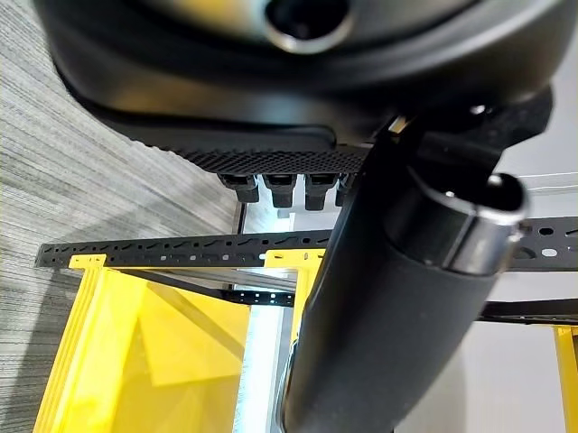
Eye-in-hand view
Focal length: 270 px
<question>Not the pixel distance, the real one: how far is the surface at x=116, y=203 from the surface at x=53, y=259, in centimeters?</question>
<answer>Roughly 19.3 cm in a straight line.</answer>
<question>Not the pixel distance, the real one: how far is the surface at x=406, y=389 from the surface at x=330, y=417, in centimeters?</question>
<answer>Roughly 2.6 cm in a straight line.</answer>
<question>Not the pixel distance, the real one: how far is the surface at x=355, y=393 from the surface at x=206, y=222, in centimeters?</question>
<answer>Roughly 88.8 cm in a straight line.</answer>
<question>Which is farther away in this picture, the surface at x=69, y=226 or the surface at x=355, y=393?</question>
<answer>The surface at x=69, y=226.</answer>
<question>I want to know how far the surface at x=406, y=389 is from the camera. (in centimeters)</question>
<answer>7.0 cm from the camera.</answer>
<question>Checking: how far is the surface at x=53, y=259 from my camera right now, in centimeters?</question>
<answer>Its depth is about 47.1 cm.</answer>
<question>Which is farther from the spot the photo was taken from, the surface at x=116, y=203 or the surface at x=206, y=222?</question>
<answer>It's the surface at x=206, y=222.</answer>
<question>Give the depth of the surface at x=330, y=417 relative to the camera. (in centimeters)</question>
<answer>8.1 cm, roughly.</answer>
